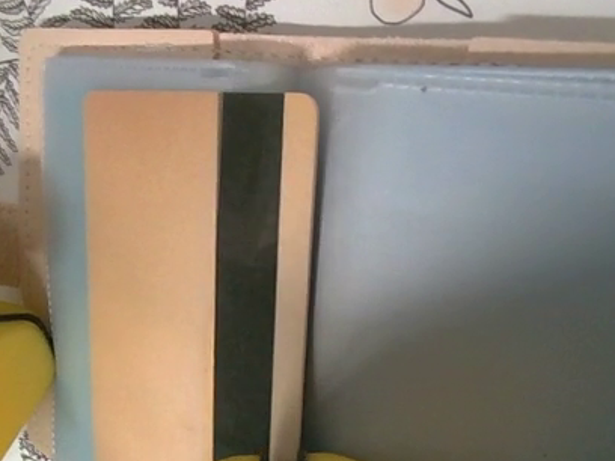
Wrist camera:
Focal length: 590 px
Q1. From where this photo was taken, how far away is the spot at pixel <246, 430>, in cm? Format: JSON
A1. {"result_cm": 9.5}

Q2. Range to the orange card at <151, 273>, in cm? Format: JSON
A2. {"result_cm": 10.5}

Q3. Which one is closer up, the spot at pixel <376, 157> or the spot at pixel <119, 24>? Format: JSON
A3. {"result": "spot at pixel <376, 157>"}

Q4. Distance of the spot at pixel <448, 18> from the lens, in cm? Format: JSON
A4. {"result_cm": 8.4}

Q5. How far is the spot at pixel <29, 274> from me, looking through this camera, in cm? Format: JSON
A5. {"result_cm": 13.9}

